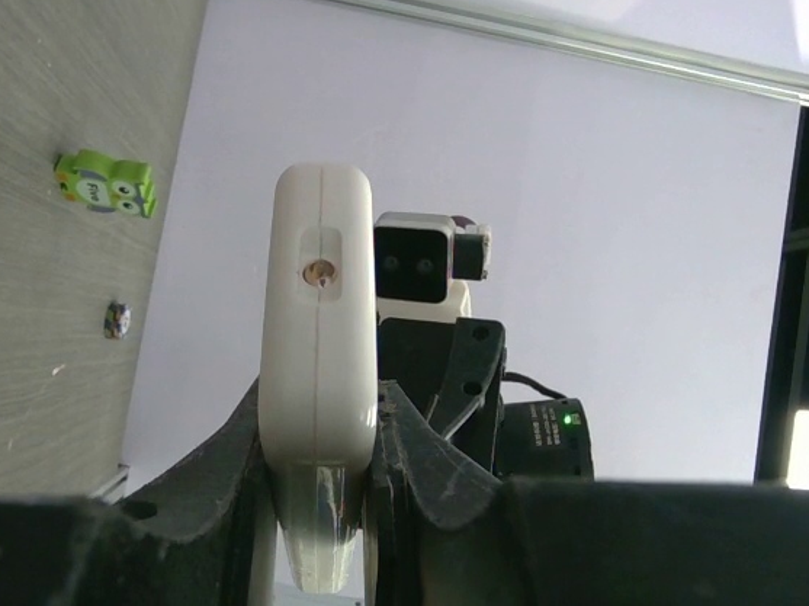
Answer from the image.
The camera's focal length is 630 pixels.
- how far away is the green toy from the camera in this shot
A: 256 mm B: 1649 mm C: 477 mm D: 887 mm
- C
- How long do you think the green toy is?
A: 118 mm B: 74 mm
- B
